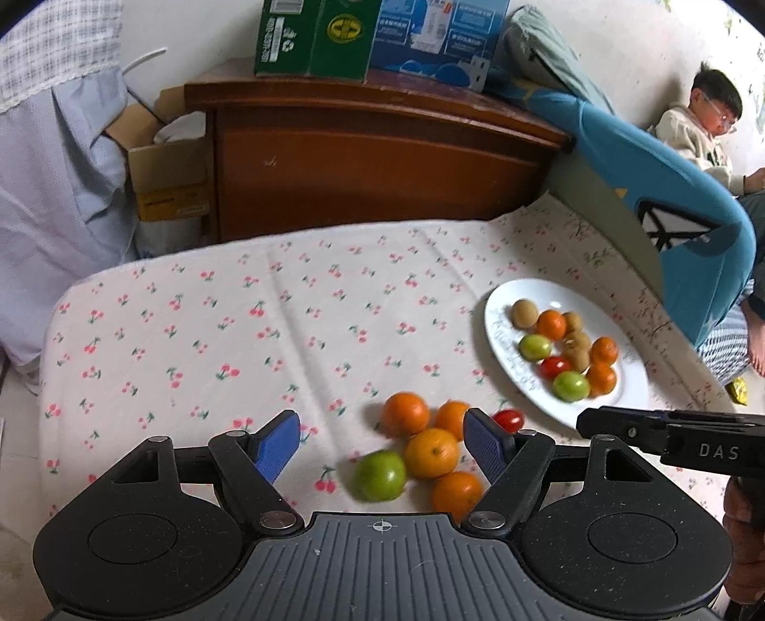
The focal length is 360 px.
farther from lens, the larger green fruit @ (x=381, y=473) or the blue box = blue box
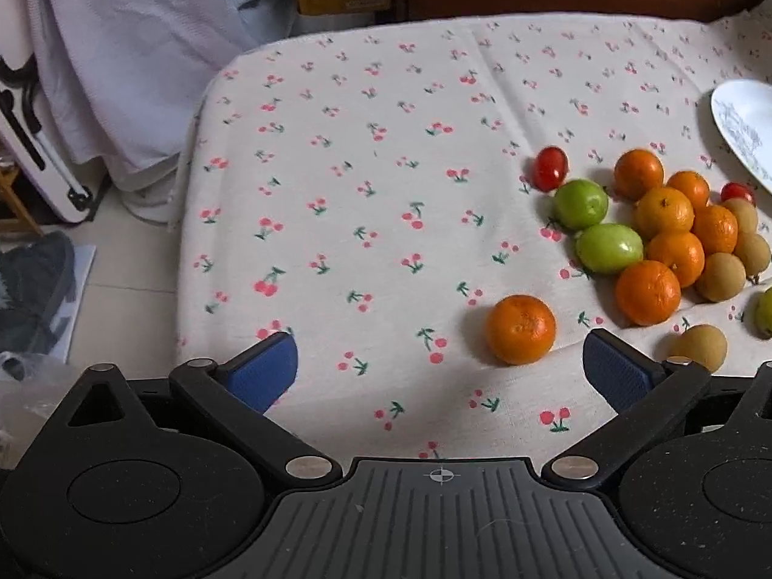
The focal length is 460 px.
farther from lens, the cherry-print cloth or the brown fruit @ (x=720, y=282) = cherry-print cloth
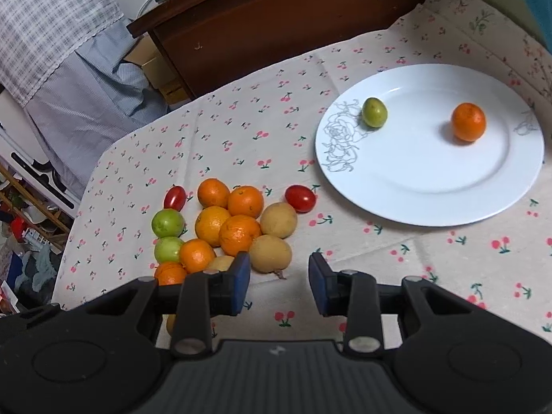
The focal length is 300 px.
farther from lens, the tan fruit @ (x=279, y=220) or the green fruit @ (x=374, y=111) = green fruit
